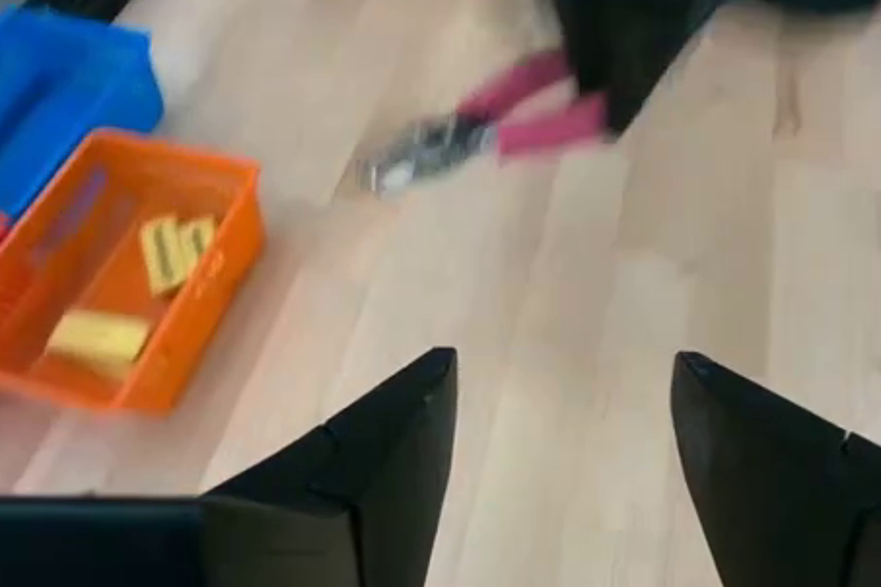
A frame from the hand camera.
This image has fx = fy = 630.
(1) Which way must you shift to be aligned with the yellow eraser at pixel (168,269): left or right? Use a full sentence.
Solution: To center on the yellow eraser at pixel (168,269), the arm must translate left.
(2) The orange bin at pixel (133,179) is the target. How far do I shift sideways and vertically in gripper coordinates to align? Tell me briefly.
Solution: The gripper should go 24.5 cm left and 2.8 cm down.
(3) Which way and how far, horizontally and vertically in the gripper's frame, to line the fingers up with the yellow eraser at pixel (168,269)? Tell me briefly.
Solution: Go 21.4 cm left and 7.5 cm down.
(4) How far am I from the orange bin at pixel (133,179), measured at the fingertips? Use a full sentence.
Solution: The orange bin at pixel (133,179) is located 38.3 cm from the end effector's fingertips.
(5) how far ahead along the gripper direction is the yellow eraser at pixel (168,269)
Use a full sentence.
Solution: The yellow eraser at pixel (168,269) lies ahead of the gripper tips, along the gripper axis, by 25.8 cm.
